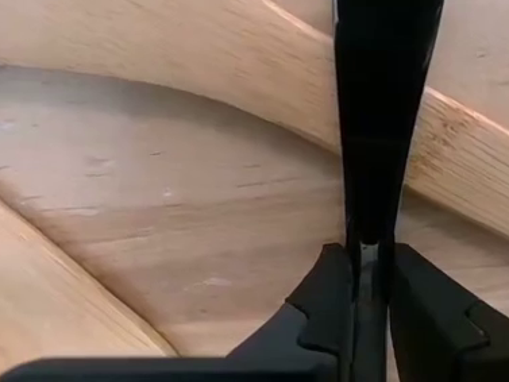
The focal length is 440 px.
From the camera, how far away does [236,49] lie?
0.10 m

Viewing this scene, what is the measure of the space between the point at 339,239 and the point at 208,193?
35 mm

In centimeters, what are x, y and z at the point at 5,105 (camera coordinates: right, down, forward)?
(-5.6, -1.9, 10.9)

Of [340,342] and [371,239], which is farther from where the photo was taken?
[371,239]

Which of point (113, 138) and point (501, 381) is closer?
point (501, 381)

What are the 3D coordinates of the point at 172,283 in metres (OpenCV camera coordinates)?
(-0.021, 0.025, 0.122)

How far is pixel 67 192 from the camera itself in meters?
0.12

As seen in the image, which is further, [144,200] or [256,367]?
[144,200]

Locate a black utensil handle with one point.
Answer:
(384, 64)

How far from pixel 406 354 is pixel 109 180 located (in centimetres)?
7.9

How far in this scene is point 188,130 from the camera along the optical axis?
4.16 inches

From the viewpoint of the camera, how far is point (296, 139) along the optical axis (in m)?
0.10

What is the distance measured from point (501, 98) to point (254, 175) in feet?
0.20

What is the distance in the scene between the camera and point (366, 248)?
0.10 metres

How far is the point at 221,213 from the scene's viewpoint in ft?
0.37

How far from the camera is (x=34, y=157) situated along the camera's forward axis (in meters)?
0.11

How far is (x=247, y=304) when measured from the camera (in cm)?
12.2

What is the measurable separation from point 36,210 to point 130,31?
0.168 feet
